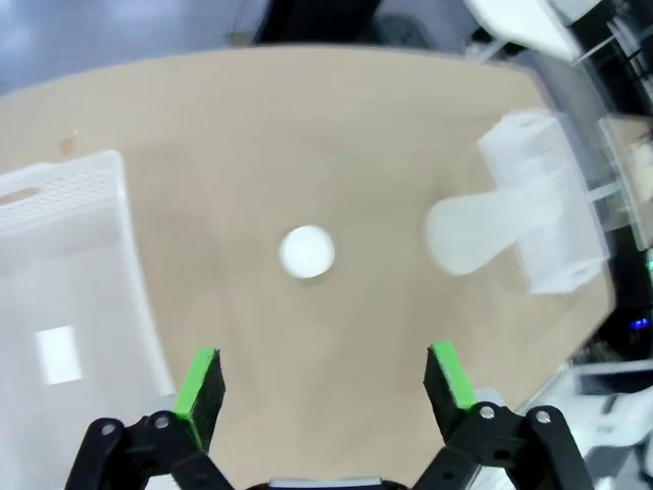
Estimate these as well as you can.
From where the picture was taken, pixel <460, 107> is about 57 cm away.
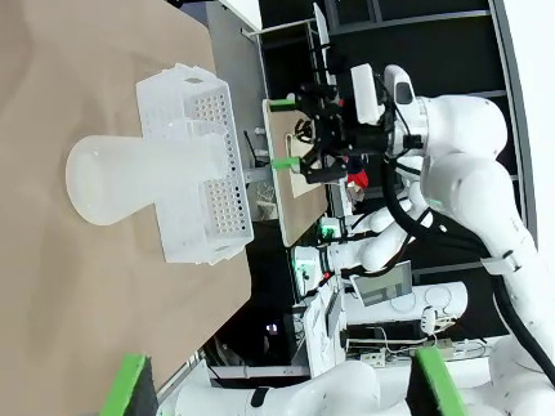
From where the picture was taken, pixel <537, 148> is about 394 cm away.
